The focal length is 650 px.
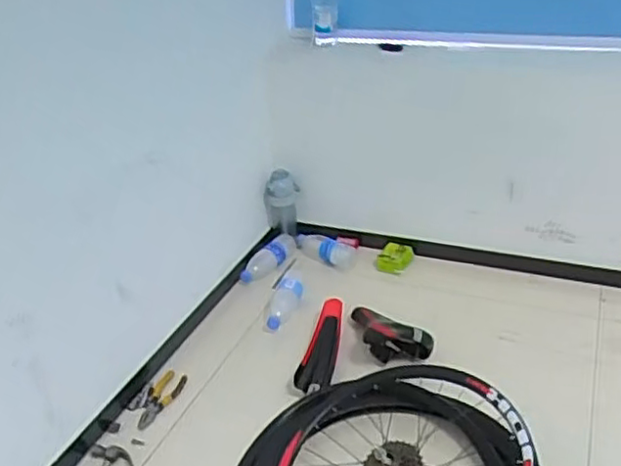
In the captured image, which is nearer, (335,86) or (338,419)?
(338,419)

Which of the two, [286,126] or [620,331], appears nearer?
[620,331]

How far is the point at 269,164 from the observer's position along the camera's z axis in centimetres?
178.0

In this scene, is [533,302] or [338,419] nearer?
[338,419]

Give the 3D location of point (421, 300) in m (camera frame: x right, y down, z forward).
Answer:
(0.275, 0.167, 1.617)

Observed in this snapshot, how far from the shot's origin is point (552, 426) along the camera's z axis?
4.732ft

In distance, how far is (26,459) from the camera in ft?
3.908

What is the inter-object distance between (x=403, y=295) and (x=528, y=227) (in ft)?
1.287

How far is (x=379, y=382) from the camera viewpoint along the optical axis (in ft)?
4.249

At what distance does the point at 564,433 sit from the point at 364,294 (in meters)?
0.554

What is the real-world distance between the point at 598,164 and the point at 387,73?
0.561m

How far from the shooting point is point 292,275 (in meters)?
1.721

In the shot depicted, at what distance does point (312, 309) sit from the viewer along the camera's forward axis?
64.87 inches

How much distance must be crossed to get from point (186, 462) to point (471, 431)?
55.8 centimetres

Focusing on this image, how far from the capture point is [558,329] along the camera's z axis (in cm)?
151.1

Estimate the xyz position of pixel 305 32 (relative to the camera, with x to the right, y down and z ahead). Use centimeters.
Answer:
(-1.3, -52.3, 168.6)

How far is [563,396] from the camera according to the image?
144.6 cm

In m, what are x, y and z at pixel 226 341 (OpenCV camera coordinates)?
(-0.199, 0.256, 1.555)

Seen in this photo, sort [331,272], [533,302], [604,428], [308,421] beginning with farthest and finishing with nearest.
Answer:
[331,272]
[533,302]
[604,428]
[308,421]

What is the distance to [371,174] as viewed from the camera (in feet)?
5.993

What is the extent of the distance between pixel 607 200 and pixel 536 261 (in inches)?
9.49

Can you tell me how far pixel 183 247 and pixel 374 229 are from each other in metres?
0.575

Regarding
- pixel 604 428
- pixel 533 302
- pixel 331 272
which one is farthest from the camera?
pixel 331 272
